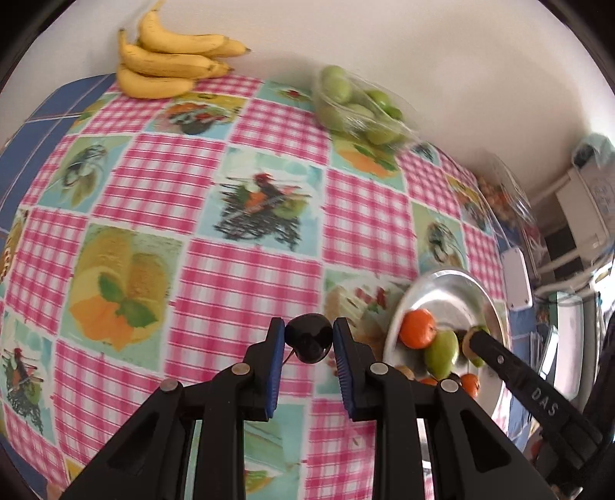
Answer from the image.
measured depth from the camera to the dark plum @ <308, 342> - 11.6 centimetres
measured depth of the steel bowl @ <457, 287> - 25.3 centimetres
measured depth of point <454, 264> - 29.0 centimetres
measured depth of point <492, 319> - 24.8 centimetres
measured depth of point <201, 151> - 22.5 centimetres
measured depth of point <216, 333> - 17.3 centimetres
